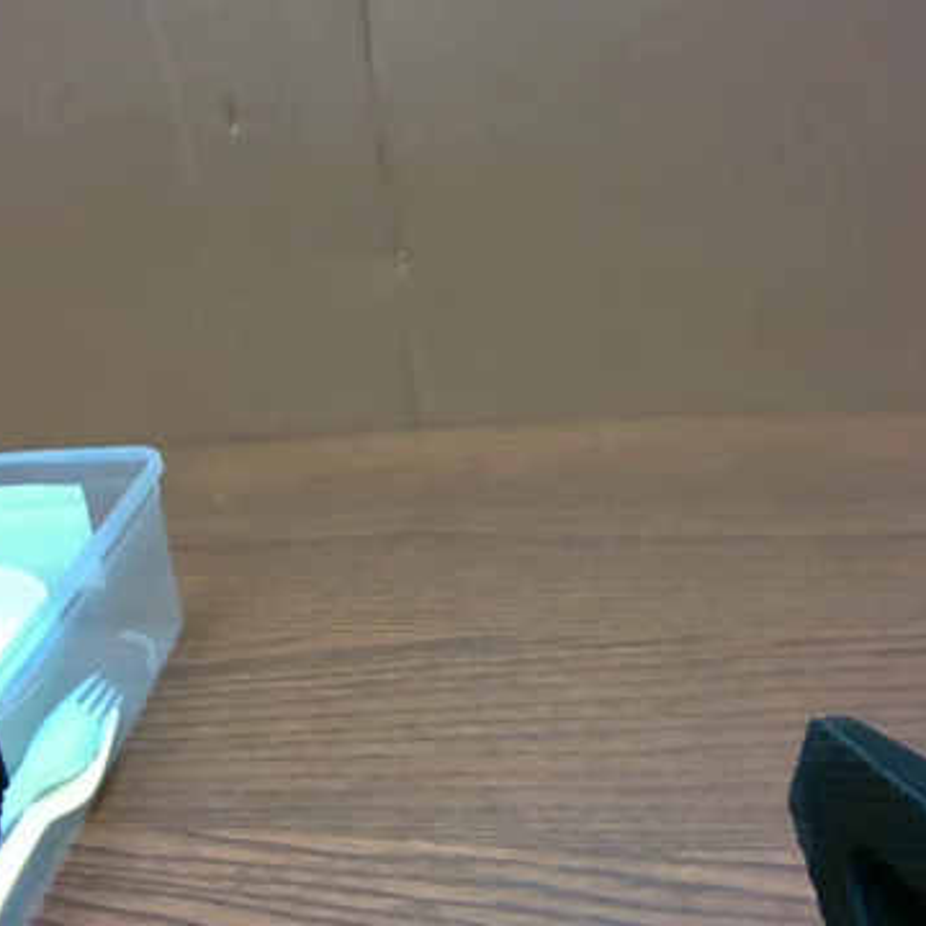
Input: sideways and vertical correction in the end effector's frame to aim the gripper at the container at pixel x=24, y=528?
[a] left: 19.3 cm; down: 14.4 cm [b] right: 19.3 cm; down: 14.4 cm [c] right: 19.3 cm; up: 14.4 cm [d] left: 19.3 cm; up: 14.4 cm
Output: [a]
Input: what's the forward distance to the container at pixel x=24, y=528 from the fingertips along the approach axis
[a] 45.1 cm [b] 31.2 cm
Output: [b]
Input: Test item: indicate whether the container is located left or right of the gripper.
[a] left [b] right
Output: [a]
